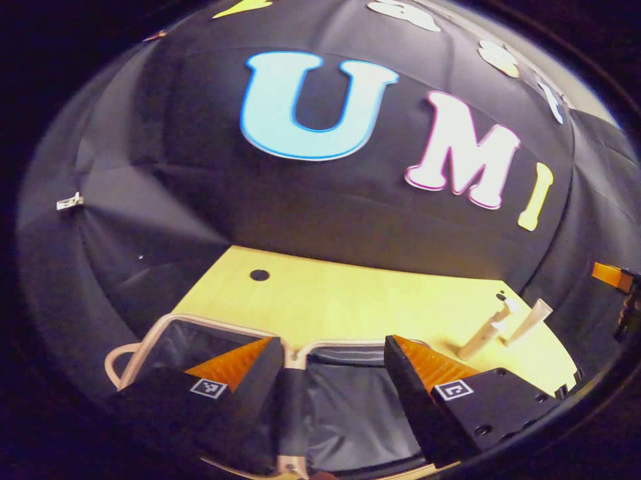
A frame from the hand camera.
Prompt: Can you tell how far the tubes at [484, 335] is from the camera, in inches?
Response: approximately 11.9 in

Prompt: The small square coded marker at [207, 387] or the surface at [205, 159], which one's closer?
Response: the small square coded marker at [207, 387]

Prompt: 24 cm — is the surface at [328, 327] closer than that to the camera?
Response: no

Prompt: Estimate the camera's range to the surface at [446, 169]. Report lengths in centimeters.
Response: approximately 45.6 cm

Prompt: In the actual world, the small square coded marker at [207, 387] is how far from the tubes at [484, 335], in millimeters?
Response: approximately 474 mm

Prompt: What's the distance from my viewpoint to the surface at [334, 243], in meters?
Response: approximately 0.630 m

